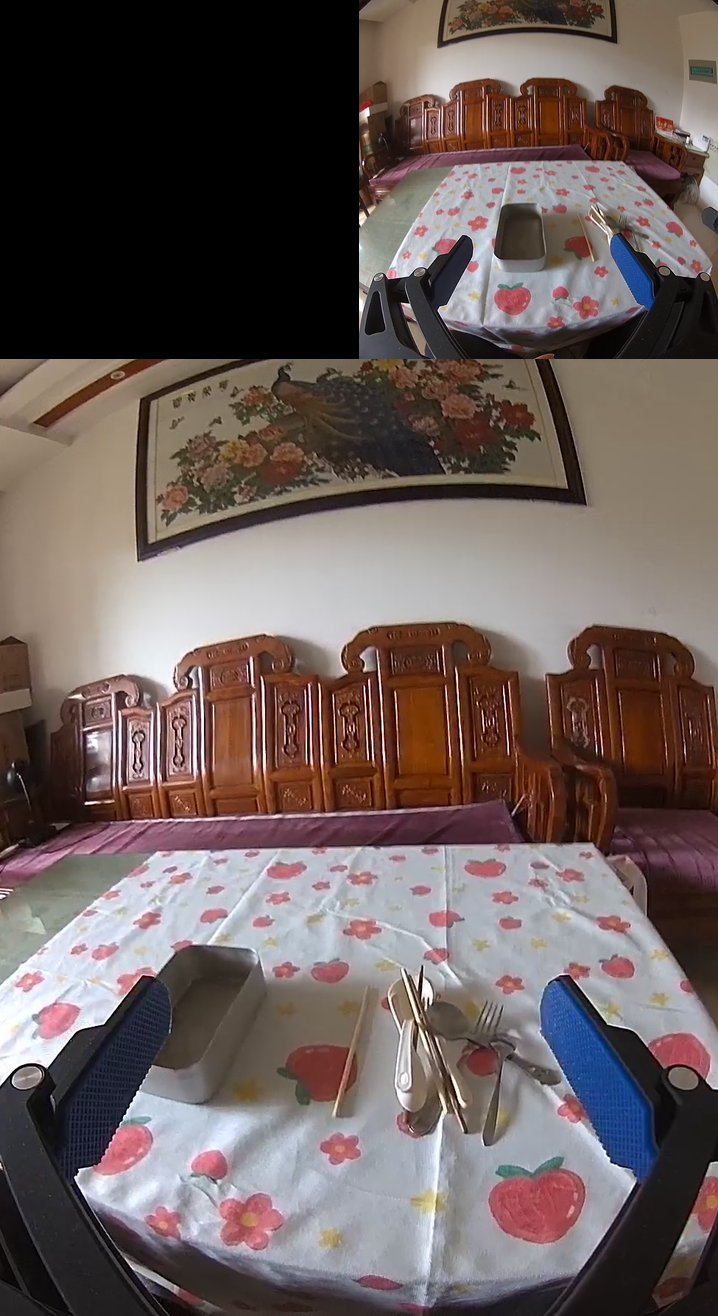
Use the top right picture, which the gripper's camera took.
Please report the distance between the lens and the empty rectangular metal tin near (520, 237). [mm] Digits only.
466

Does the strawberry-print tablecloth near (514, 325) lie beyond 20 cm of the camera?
yep

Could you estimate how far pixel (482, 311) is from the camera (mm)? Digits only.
265

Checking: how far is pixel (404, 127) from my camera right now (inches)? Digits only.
55.5

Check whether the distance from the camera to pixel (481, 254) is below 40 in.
yep

